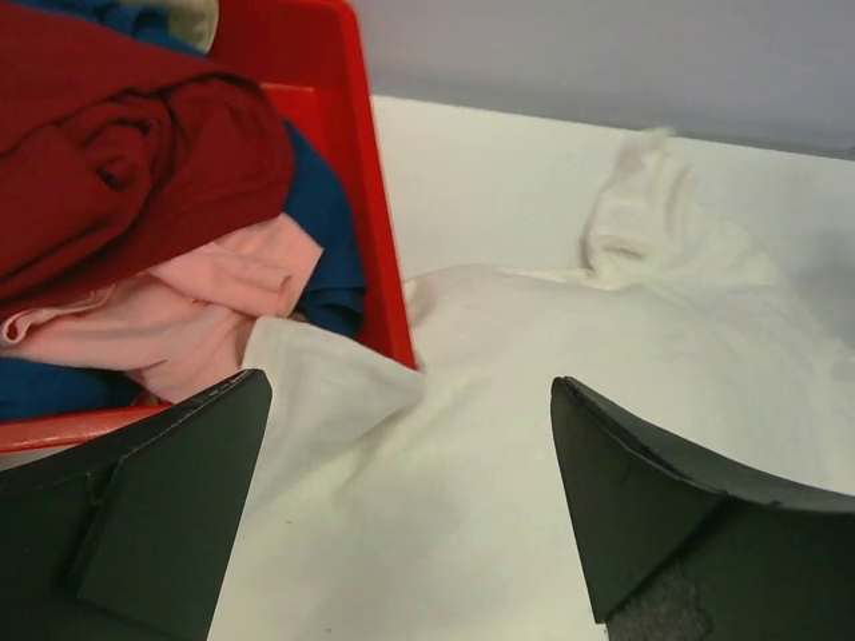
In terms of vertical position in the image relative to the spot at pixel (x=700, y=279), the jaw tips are further down.
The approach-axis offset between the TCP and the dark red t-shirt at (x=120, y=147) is 13.7cm.
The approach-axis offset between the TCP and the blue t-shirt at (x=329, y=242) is 16.0cm.
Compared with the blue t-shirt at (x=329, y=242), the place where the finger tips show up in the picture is lower.
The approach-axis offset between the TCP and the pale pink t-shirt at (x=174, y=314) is 8.4cm.
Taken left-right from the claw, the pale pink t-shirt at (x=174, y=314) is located 11.9cm to the left.
